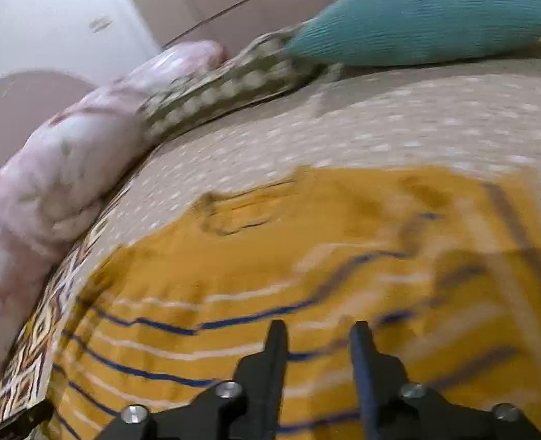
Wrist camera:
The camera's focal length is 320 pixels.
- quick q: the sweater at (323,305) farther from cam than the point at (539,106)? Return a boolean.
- false
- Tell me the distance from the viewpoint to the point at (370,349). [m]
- 0.093 m
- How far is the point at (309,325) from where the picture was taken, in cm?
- 17.1 cm
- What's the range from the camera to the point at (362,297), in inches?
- 6.2 in
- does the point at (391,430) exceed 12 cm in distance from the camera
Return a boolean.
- false
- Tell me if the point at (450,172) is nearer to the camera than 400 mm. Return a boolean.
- true
